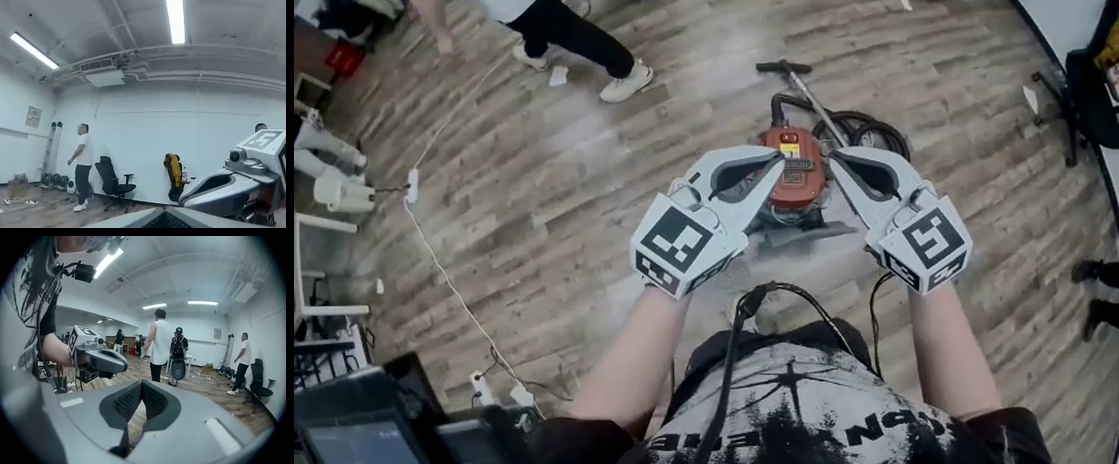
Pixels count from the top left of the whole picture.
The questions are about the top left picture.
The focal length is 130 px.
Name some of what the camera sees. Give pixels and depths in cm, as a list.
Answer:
- office chair (112, 182): 233.5 cm

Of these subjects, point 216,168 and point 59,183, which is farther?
point 59,183

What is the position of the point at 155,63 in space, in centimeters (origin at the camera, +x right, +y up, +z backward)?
(29.9, 126.6, -327.2)

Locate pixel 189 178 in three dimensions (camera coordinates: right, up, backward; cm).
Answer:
(96.6, -132.1, -236.8)

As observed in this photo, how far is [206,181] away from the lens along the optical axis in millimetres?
165

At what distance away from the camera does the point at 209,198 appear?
0.12 metres

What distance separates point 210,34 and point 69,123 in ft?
14.53

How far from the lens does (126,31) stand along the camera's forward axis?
8.810ft

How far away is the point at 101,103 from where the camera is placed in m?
3.71

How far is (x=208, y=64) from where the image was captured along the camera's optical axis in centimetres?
295.1

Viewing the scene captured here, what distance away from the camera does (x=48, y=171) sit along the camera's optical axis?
3321mm

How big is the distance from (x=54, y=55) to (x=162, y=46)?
8.720 feet

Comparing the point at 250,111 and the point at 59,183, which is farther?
the point at 59,183

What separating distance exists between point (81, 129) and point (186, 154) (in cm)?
230.7

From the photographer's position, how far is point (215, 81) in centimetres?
258.4

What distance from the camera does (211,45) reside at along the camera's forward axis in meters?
2.06

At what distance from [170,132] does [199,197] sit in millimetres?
2796

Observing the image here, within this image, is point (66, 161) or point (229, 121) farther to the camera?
point (66, 161)
